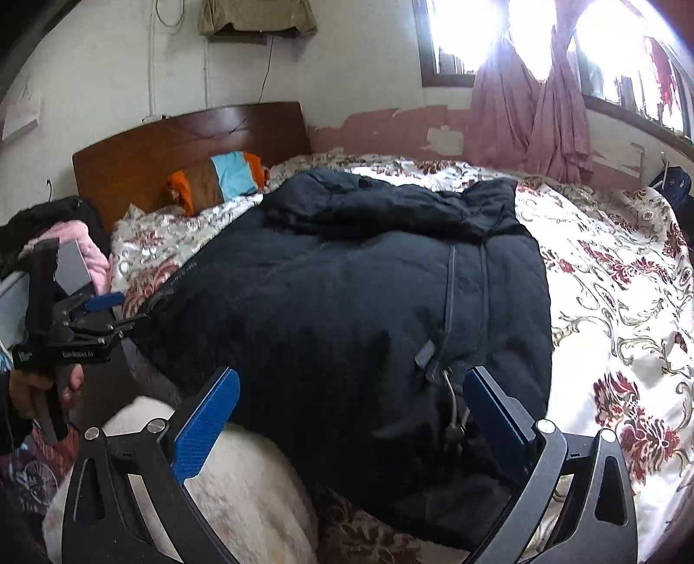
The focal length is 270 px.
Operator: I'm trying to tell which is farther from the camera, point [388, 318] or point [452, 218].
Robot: point [452, 218]
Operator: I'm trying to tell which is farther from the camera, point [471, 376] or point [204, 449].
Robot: point [471, 376]
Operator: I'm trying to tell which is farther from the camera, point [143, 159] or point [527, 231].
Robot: point [143, 159]
